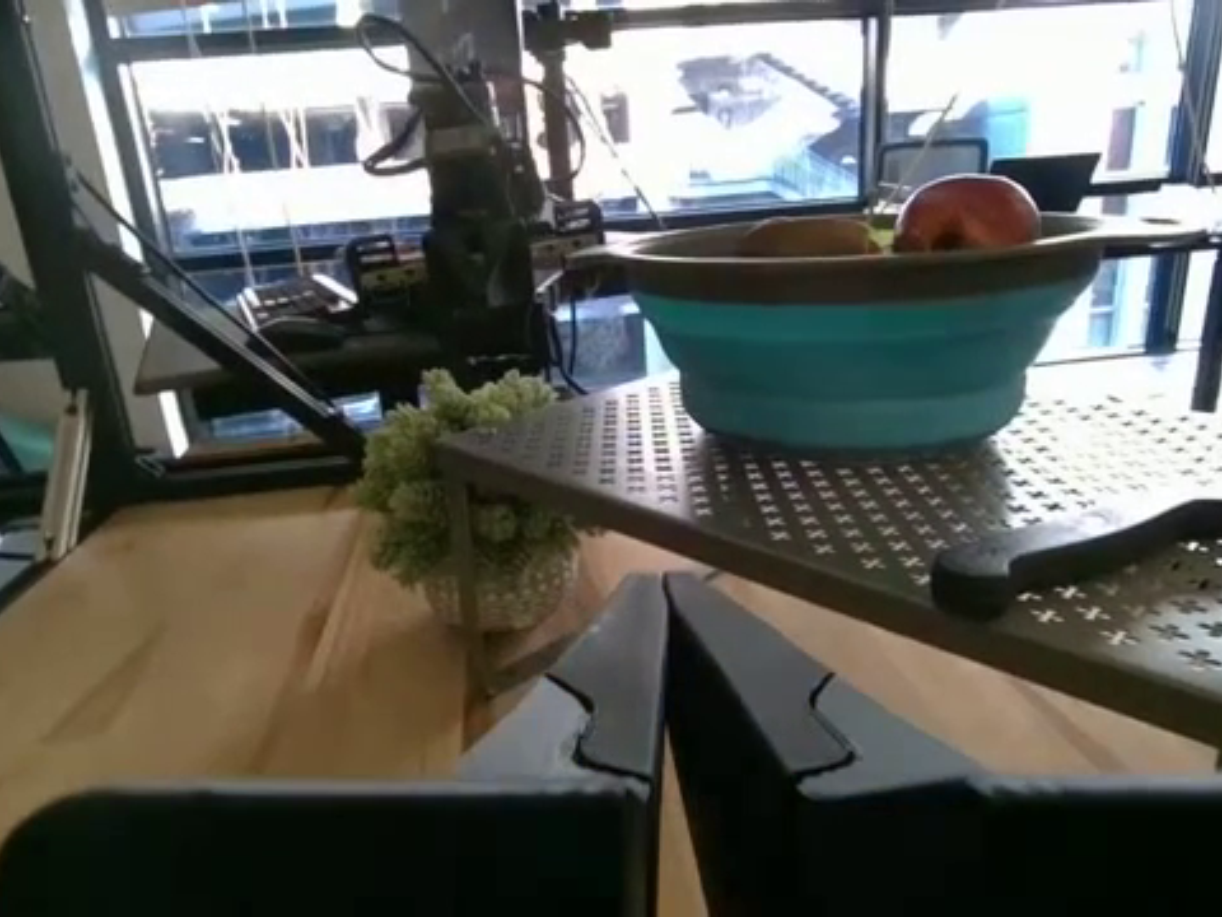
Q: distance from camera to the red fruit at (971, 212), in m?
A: The depth is 0.263 m.
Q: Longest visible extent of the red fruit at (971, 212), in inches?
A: Roughly 1.7 in at its longest.
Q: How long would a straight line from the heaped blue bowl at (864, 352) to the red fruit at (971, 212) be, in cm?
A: I get 5.5 cm.
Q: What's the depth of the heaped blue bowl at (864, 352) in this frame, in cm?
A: Its depth is about 27.2 cm.
